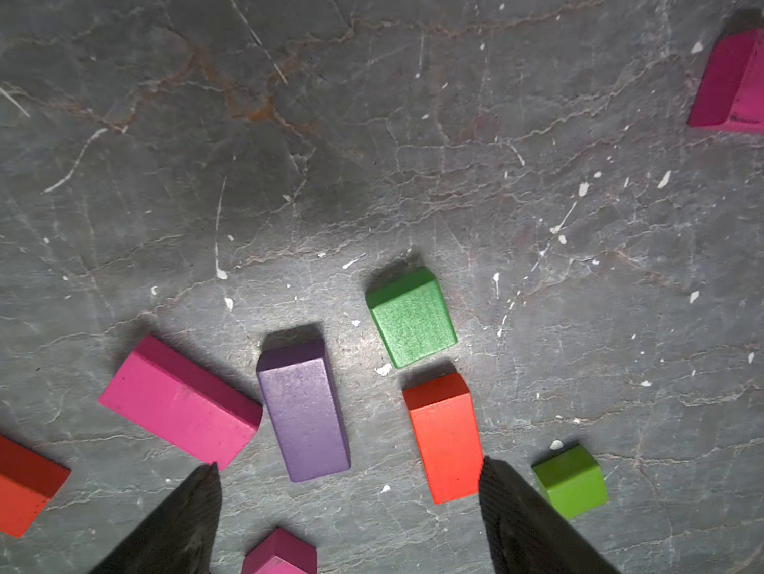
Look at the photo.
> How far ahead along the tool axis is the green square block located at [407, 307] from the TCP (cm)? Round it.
Still 6 centimetres.
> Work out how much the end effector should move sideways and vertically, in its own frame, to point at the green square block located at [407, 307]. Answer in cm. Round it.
To center the green square block located at [407, 307] on the tool axis, the gripper moves 2 centimetres right and 2 centimetres up.
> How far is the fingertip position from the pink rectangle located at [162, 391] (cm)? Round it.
Looks like 9 centimetres.
